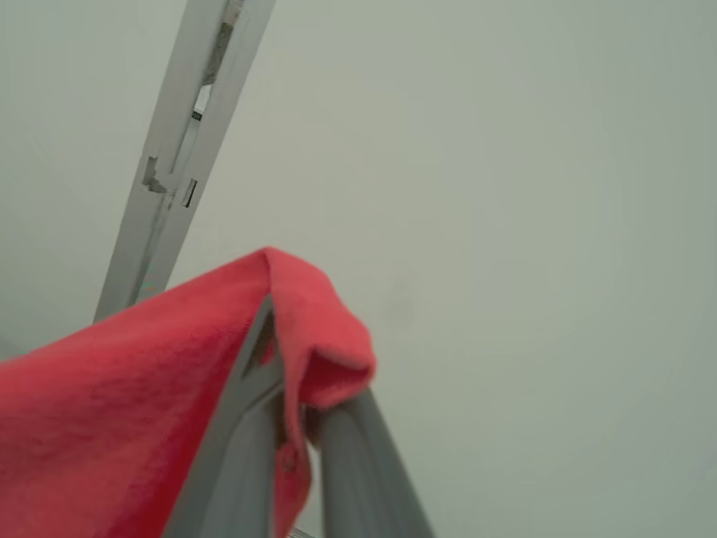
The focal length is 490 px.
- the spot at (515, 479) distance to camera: 66.6 cm.
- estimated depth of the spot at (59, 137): 52.7 cm.
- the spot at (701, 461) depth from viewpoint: 64.2 cm.
